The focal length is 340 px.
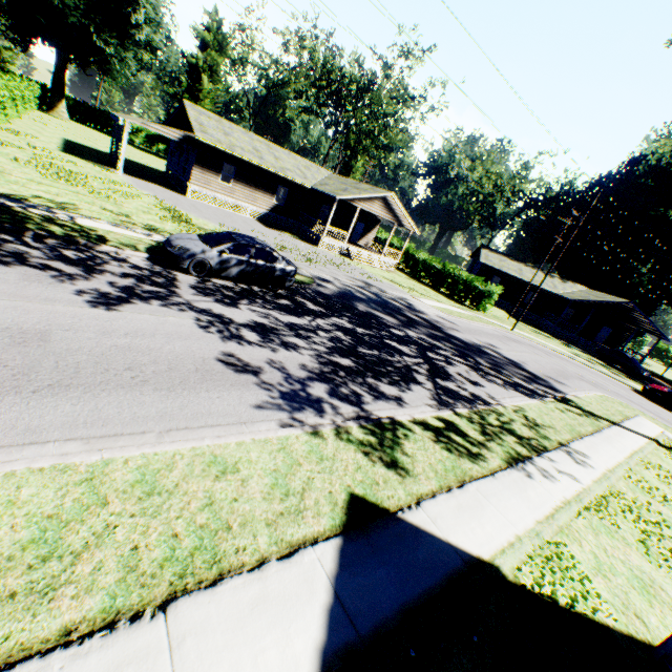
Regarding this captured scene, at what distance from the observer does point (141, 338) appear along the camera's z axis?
718 centimetres

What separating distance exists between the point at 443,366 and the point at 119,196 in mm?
18776

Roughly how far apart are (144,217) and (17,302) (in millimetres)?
11195

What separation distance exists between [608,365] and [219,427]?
135 ft

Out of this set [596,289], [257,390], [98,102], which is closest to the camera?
[257,390]

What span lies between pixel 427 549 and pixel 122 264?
10974 millimetres

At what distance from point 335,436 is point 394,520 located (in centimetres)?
185

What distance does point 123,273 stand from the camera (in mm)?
9742

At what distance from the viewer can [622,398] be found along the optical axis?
70.8 ft

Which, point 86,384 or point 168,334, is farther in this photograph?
point 168,334

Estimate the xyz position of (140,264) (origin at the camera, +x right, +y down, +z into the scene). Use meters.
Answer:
(-6.34, -2.33, 10.88)

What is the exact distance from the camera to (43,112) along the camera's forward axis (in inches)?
1738

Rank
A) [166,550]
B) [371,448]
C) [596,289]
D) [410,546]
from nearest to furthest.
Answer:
[166,550], [410,546], [371,448], [596,289]

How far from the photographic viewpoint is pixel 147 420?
530 centimetres

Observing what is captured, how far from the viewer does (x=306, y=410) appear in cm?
719

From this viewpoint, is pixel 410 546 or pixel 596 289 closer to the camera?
pixel 410 546

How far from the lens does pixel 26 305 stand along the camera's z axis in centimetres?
670

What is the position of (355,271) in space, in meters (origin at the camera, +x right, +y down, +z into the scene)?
(1.51, -5.03, 26.19)

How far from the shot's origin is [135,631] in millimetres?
2992

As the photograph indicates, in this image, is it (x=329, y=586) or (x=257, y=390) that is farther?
(x=257, y=390)

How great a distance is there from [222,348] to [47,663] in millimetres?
5947

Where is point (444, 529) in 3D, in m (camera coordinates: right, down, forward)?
(1.78, 3.17, 5.50)

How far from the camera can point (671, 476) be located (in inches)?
477
